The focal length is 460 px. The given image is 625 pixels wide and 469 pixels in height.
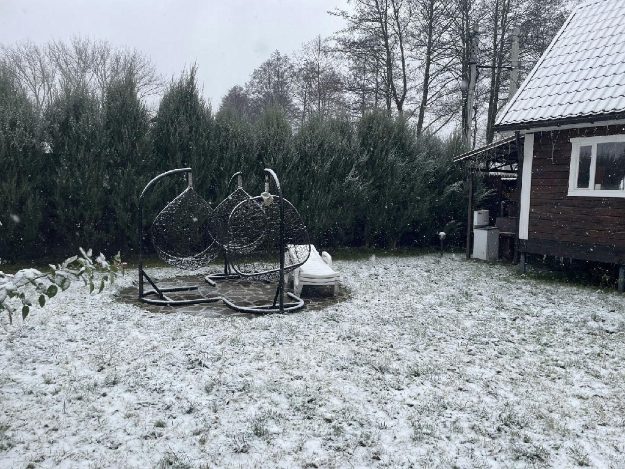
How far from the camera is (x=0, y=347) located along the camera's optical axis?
472cm

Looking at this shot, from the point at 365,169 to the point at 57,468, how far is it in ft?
33.6

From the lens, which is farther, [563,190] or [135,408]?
[563,190]

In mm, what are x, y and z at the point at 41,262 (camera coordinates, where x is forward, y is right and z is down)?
(9516, -5660, 579)

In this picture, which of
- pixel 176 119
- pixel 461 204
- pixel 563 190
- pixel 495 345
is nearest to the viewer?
pixel 495 345

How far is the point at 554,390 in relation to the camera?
156 inches

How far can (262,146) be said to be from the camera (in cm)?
1105

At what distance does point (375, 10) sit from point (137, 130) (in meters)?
12.2

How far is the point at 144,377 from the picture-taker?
4.05 m

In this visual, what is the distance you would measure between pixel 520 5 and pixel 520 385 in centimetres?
1844

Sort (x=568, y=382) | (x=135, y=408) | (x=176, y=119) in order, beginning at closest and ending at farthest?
(x=135, y=408) → (x=568, y=382) → (x=176, y=119)

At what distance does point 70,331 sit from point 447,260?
866cm

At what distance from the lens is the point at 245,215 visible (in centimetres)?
736

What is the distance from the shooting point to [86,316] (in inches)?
233

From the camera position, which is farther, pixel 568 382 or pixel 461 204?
pixel 461 204

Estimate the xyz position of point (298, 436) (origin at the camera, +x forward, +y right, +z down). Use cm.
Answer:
(315, -10, 140)

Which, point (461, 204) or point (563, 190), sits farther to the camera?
point (461, 204)

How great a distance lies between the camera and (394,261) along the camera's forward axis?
11.2 meters

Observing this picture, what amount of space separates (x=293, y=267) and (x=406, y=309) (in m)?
1.73

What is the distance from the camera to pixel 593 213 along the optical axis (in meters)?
8.14

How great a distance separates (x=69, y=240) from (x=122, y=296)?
133 inches

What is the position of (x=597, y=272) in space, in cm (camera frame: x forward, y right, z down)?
(898, 561, 75)

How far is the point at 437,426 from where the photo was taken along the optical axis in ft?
10.9
